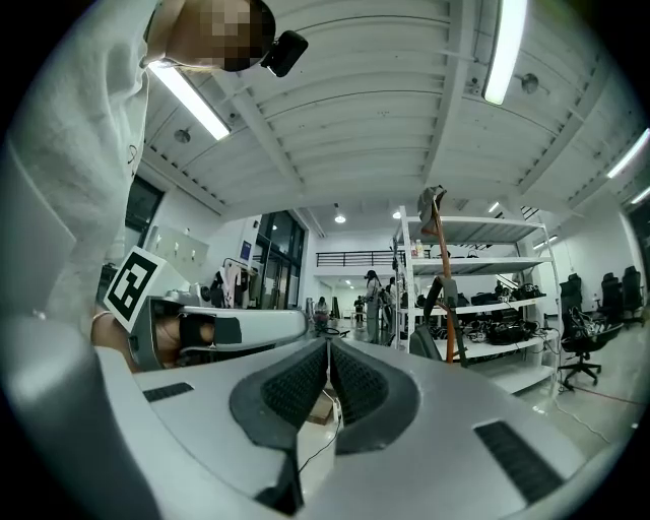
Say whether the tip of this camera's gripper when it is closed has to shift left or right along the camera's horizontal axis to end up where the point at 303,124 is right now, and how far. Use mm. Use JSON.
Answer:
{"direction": "left", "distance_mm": 266}

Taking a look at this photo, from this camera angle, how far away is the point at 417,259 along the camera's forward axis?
1.177 m

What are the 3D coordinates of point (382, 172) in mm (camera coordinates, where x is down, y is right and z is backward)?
(-1295, 792, -1959)

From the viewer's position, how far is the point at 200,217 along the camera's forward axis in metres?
2.370

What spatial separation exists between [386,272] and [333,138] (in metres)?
4.973

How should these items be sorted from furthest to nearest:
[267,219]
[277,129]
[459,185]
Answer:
[267,219] → [459,185] → [277,129]

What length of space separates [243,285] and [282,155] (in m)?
2.594

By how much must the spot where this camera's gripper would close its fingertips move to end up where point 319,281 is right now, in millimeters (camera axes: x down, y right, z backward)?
(807, -340, -6259)

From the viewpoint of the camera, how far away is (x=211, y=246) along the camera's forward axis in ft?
8.617

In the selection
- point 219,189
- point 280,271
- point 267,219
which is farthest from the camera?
point 280,271

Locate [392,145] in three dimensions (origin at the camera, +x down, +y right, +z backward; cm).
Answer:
(-142.4, 79.6, -153.0)

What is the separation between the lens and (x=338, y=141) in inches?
61.72

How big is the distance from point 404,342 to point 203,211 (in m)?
3.908

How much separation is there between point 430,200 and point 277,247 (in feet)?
16.663

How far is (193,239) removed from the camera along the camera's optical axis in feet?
6.270

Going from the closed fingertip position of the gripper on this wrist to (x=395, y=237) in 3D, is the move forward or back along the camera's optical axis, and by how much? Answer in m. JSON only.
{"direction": "forward", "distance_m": 1.691}

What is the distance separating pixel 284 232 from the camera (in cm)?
577.6

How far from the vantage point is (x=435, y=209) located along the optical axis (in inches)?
28.05

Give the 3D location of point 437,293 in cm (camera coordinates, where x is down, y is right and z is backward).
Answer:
(14.8, 51.3, -61.9)

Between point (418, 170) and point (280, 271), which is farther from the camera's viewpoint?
point (280, 271)

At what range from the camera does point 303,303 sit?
6.211 m

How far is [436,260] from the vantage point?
3.712 feet

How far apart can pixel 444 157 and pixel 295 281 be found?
591.7cm

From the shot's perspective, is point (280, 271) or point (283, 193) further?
point (280, 271)

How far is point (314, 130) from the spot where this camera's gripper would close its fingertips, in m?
2.049

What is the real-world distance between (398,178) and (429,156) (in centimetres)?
55.1

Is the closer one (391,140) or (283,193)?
(391,140)
